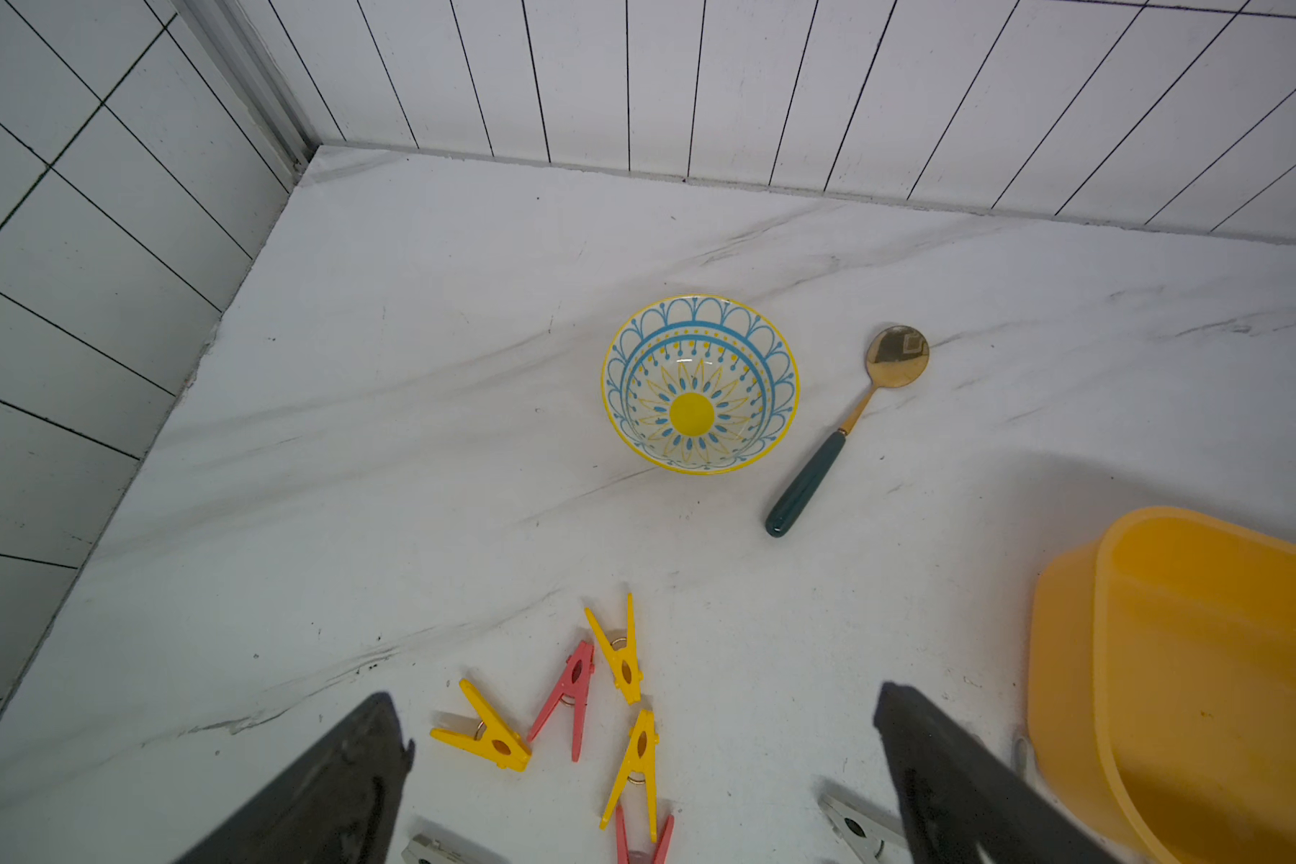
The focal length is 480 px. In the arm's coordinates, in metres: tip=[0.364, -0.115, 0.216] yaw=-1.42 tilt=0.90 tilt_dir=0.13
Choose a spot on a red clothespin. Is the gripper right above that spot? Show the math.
Red clothespin: at (573, 685)
Going straight down, the gripper lands at: (613, 683)
Gap right in the image: about -0.022 m
Gap up in the image: about -0.001 m
Image right, in the arm's axes = (cos(yaw), sin(yaw)) = (cos(-1.42), sin(-1.42)) = (0.150, -0.989)
Image up, in the arm's axes = (-sin(yaw), cos(yaw)) = (0.989, 0.150)
Move = gap right * image right + gap up * image up = -0.022 * (0.150, -0.989) + (-0.001) * (0.989, 0.150) = (-0.004, 0.022) m
New position = tip + move = (0.364, -0.115) + (-0.004, 0.022) = (0.360, -0.093) m
Distance to move = sqrt((-0.004)^2 + 0.022^2) = 0.022 m
Lined up (within 0.02 m)? 0.022 >= 0.02, so no
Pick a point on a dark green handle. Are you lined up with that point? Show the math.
Dark green handle: at (808, 478)
Going straight down, the gripper lands at: (613, 683)
Gap right in the image: about 0.125 m
Gap up in the image: about 0.111 m
Image right, in the arm's axes = (cos(yaw), sin(yaw)) = (cos(-1.42), sin(-1.42)) = (0.150, -0.989)
Image up, in the arm's axes = (-sin(yaw), cos(yaw)) = (0.989, 0.150)
Move = gap right * image right + gap up * image up = 0.125 * (0.150, -0.989) + 0.111 * (0.989, 0.150) = (0.129, -0.107) m
New position = tip + move = (0.364, -0.115) + (0.129, -0.107) = (0.493, -0.222) m
Distance to move = sqrt(0.129^2 + (-0.107)^2) = 0.168 m
Lined up (within 0.02 m)? 0.168 >= 0.02, so no
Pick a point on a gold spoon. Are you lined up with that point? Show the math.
Gold spoon: at (900, 352)
Going straight down, the gripper lands at: (613, 683)
Gap right in the image: about 0.203 m
Gap up in the image: about 0.198 m
Image right, in the arm's axes = (cos(yaw), sin(yaw)) = (cos(-1.42), sin(-1.42)) = (0.150, -0.989)
Image up, in the arm's axes = (-sin(yaw), cos(yaw)) = (0.989, 0.150)
Move = gap right * image right + gap up * image up = 0.203 * (0.150, -0.989) + 0.198 * (0.989, 0.150) = (0.226, -0.171) m
New position = tip + move = (0.364, -0.115) + (0.226, -0.171) = (0.590, -0.286) m
Distance to move = sqrt(0.226^2 + (-0.171)^2) = 0.283 m
Lined up (within 0.02 m)? 0.283 >= 0.02, so no
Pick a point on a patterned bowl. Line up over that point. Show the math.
Patterned bowl: at (698, 379)
Going straight down, the gripper lands at: (613, 683)
Gap right in the image: about 0.060 m
Gap up in the image: about 0.182 m
Image right, in the arm's axes = (cos(yaw), sin(yaw)) = (cos(-1.42), sin(-1.42)) = (0.150, -0.989)
Image up, in the arm's axes = (-sin(yaw), cos(yaw)) = (0.989, 0.150)
Move = gap right * image right + gap up * image up = 0.060 * (0.150, -0.989) + 0.182 * (0.989, 0.150) = (0.189, -0.032) m
New position = tip + move = (0.364, -0.115) + (0.189, -0.032) = (0.553, -0.147) m
Distance to move = sqrt(0.189^2 + (-0.032)^2) = 0.192 m
Lined up before the move (within 0.02 m)? 0.192 >= 0.02, so no
